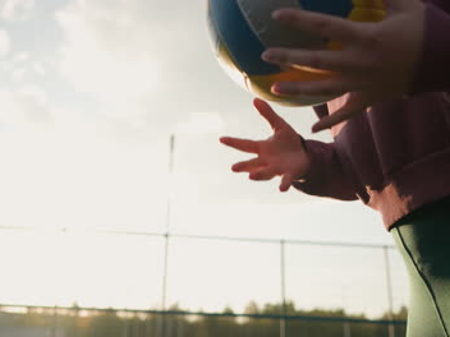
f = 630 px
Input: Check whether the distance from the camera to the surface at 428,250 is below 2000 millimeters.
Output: Yes.
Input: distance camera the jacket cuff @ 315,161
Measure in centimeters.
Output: It's 95.3 centimeters away.
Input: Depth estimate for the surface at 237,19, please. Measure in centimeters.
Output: Maybe 75.8 centimeters.
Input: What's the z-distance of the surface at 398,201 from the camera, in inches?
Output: Looks like 32.3 inches.
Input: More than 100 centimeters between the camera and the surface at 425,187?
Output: No.
